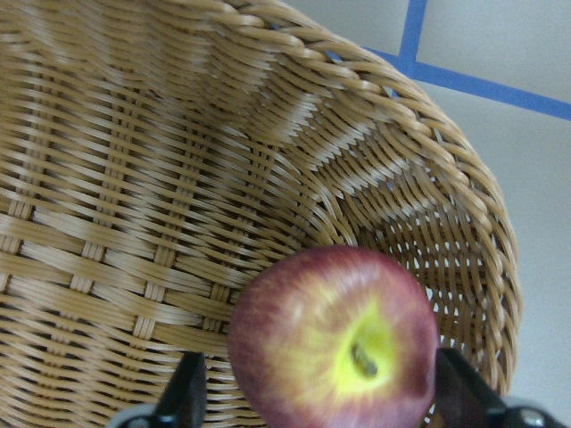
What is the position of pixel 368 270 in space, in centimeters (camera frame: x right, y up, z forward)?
(3.2, -2.2, 16.5)

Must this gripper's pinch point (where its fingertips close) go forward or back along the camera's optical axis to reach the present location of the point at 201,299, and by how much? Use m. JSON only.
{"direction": "forward", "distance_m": 0.044}

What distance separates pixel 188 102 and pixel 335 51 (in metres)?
0.08

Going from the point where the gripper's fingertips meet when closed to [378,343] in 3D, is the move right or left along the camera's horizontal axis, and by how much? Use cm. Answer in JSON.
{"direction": "right", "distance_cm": 2.4}

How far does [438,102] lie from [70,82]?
0.618 feet

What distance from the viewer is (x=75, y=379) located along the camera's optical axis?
196 millimetres

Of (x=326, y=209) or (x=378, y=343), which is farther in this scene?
(x=326, y=209)

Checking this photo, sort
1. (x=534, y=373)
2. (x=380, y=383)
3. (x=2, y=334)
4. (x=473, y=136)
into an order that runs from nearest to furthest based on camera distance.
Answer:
(x=380, y=383), (x=2, y=334), (x=473, y=136), (x=534, y=373)

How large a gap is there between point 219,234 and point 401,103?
0.10 meters

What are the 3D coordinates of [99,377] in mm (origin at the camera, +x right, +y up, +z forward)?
(-89, -78, 196)

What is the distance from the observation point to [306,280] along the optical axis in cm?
16.1

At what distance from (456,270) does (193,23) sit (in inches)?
5.93

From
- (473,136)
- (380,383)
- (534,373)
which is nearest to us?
(380,383)

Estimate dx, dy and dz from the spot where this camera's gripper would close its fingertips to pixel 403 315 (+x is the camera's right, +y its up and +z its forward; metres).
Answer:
(0.034, 0.018, 0.004)

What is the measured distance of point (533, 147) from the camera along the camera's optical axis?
249mm

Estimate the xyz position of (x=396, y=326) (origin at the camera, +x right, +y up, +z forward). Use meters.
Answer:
(0.043, -0.044, 0.163)

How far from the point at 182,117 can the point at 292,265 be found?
0.294 feet

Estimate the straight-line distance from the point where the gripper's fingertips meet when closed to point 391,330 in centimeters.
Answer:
3.1

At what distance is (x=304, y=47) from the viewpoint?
0.481ft

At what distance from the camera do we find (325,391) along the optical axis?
154 millimetres

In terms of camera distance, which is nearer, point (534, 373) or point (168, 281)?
point (168, 281)

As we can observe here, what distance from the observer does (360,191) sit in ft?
0.68

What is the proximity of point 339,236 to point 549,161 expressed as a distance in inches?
5.59

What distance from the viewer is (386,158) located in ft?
0.59

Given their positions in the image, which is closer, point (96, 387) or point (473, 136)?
point (96, 387)

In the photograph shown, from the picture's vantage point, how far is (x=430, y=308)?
0.17m

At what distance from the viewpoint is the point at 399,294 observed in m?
0.17
